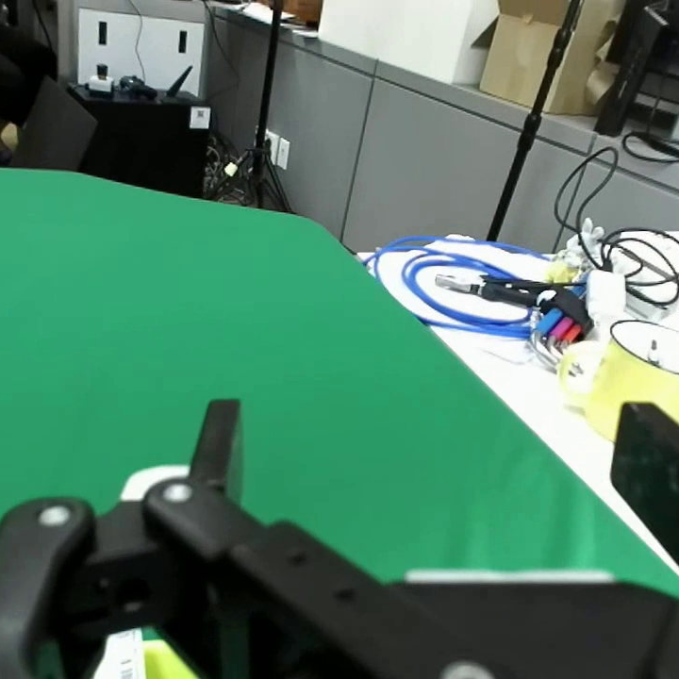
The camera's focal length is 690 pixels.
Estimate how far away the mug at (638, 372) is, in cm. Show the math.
True size ~ 11.4 cm
Endpoints: (596, 431), (670, 328)
Apparent size = sqrt((670 - 596)**2 + (431 - 328)**2) = 127 px
Distance = focal length * true size / apparent size = 690 * 11.4 / 127 = 61.9 cm
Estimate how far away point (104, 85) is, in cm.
260.9
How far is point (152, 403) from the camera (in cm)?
50.5
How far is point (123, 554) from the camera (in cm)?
11.1
